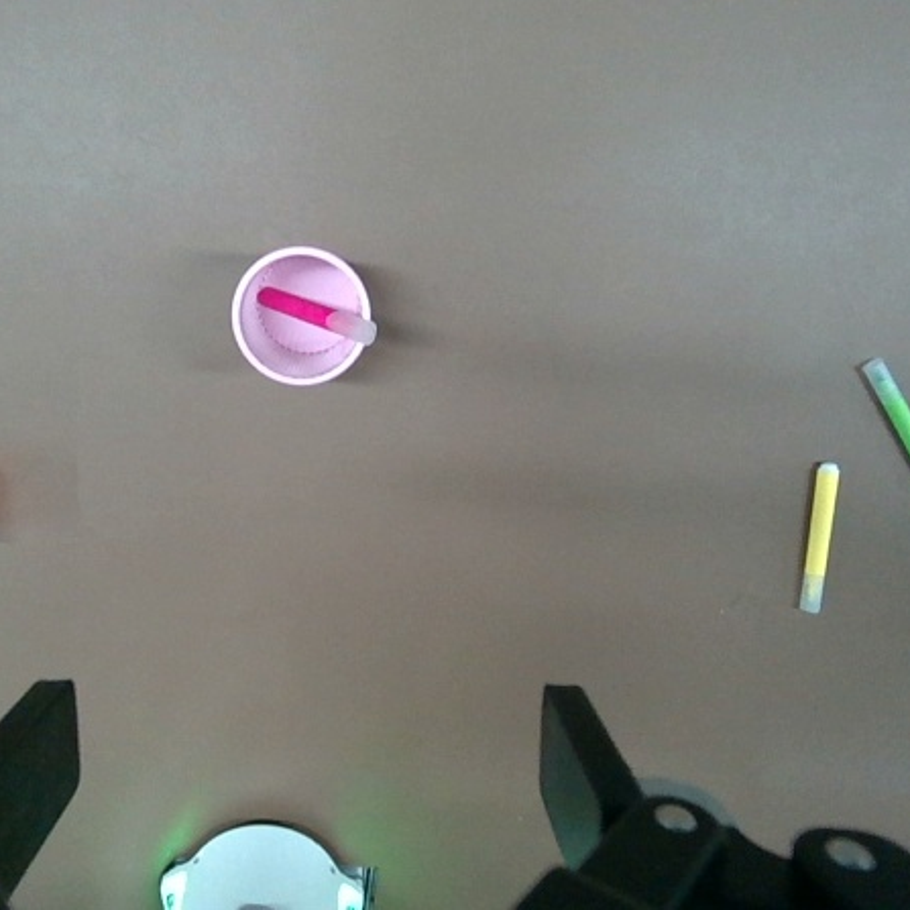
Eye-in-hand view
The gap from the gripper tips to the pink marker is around 437 mm.
